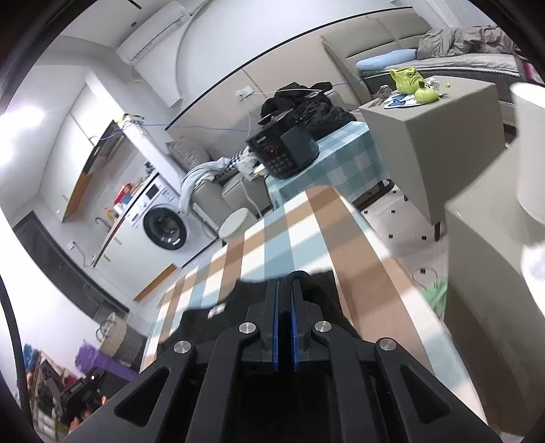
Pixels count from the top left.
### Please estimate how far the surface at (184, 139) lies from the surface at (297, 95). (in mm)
About 1119 mm apart.

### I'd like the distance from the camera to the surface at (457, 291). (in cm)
Somewhere near 23 cm.

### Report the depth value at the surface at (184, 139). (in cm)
Approximately 168 cm.

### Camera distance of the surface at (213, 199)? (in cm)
It's about 153 cm away.

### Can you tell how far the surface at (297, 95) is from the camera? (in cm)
The depth is 147 cm.

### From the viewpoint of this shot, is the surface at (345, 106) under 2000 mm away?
Yes.

